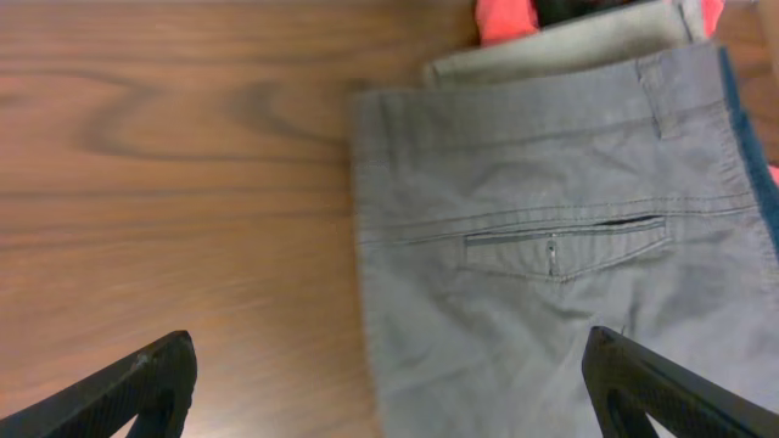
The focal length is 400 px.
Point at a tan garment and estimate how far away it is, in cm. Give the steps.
Location: (572, 55)
Edges: (426, 83), (682, 19)
Size in the image = sqrt((682 - 426)^2 + (83 - 19)^2) = 264 px
True size ≈ 16.7 cm
Distance from the camera = focal length * true size / size in the image = 400 * 16.7 / 264 = 25.3 cm
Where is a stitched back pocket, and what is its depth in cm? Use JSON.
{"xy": [562, 247], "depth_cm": 24.6}
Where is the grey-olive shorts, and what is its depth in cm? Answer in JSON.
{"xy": [549, 303], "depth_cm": 25.0}
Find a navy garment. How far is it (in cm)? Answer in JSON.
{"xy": [760, 158], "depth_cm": 23.3}
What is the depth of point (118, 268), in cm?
22.6
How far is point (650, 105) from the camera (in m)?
0.242
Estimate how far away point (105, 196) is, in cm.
22.9
